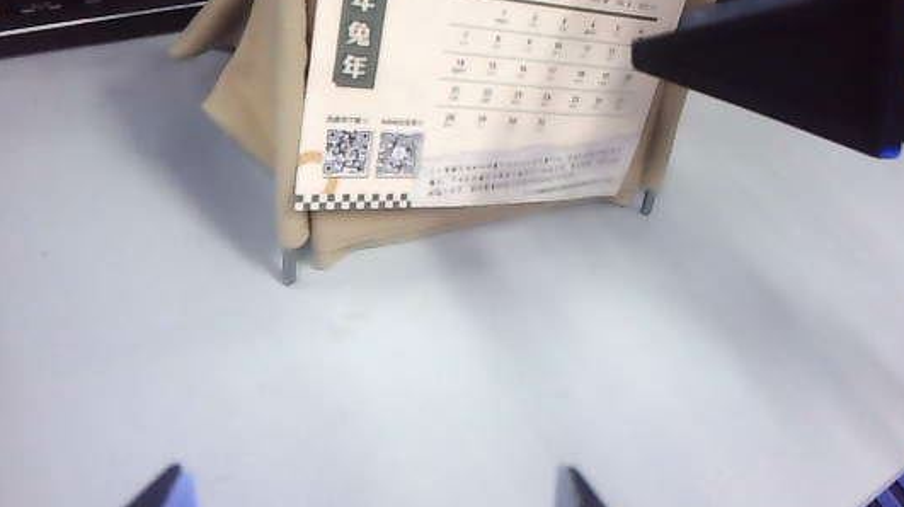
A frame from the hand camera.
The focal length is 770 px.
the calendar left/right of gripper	right
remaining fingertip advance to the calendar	20 cm
